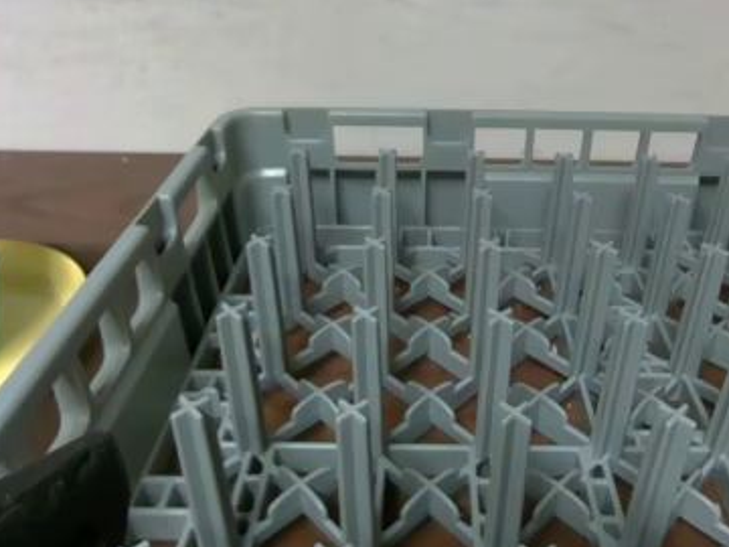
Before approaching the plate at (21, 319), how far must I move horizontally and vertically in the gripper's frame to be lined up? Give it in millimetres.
Move the gripper 250 mm to the left and 130 mm down.
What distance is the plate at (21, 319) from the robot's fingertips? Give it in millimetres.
Close to 385 mm.
